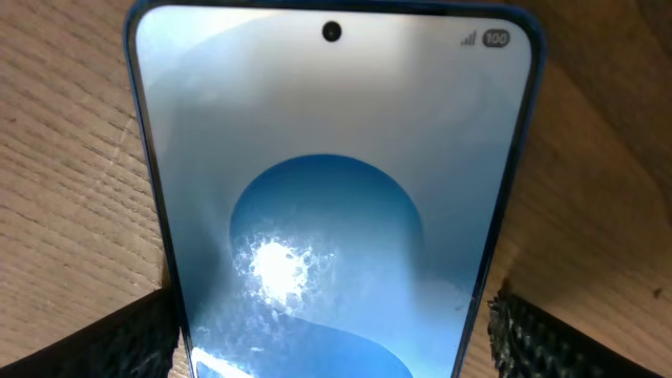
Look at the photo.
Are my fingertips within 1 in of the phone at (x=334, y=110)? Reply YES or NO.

NO

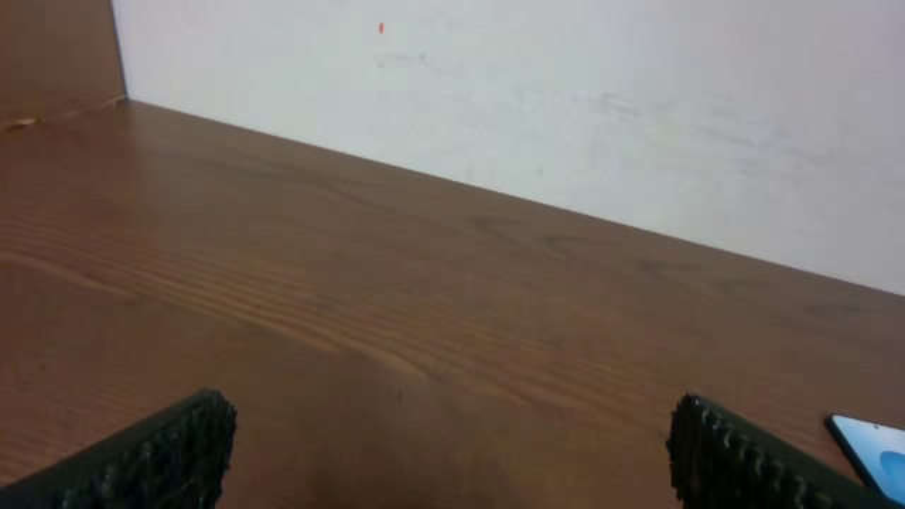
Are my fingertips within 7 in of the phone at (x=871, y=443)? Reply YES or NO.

NO

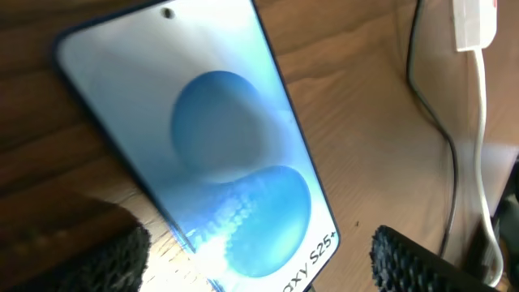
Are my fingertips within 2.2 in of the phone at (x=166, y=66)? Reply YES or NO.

NO

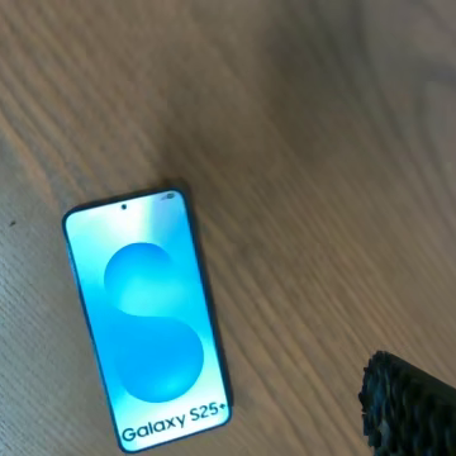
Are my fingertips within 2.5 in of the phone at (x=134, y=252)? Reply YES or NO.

NO

